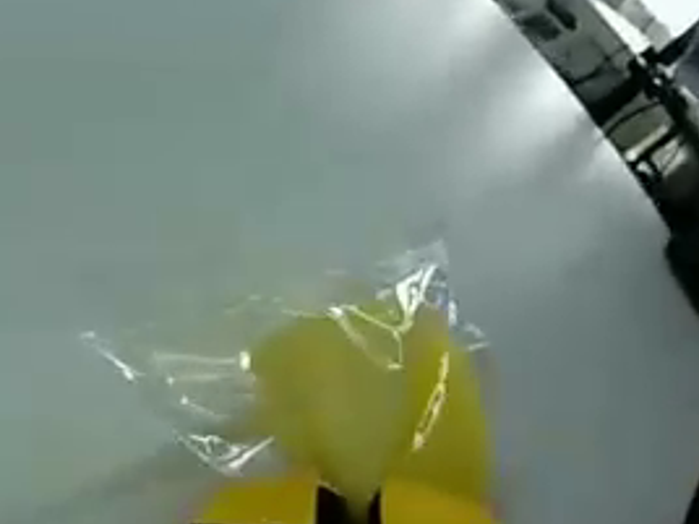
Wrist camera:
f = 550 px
Estimate how far from the lens the point at (549, 6) is. -> 177.9 centimetres.
Do you think the point at (522, 189) or the point at (598, 509) is closer to the camera? -> The point at (598, 509).
Is the point at (87, 319) less than 6 centimetres away from where the picture was taken? Reply YES or NO. -> NO.
